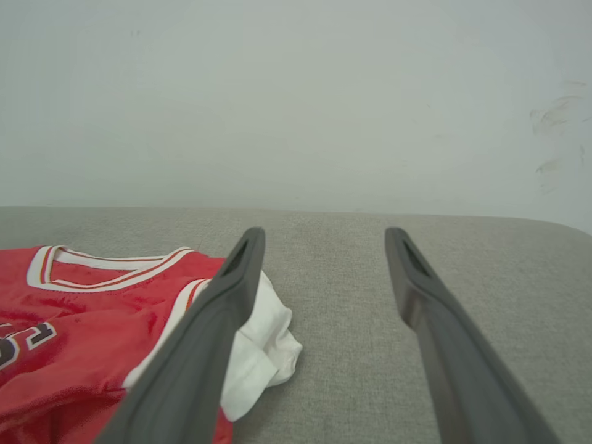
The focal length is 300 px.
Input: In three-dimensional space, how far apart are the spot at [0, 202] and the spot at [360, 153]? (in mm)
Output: 904 mm
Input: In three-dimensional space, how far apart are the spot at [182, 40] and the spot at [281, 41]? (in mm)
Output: 176 mm
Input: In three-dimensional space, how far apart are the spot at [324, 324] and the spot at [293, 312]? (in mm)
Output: 28 mm
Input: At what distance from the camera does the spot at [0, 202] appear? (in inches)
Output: 30.8 in
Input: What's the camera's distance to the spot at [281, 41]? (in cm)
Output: 50.5 cm
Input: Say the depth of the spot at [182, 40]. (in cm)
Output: 53.0 cm
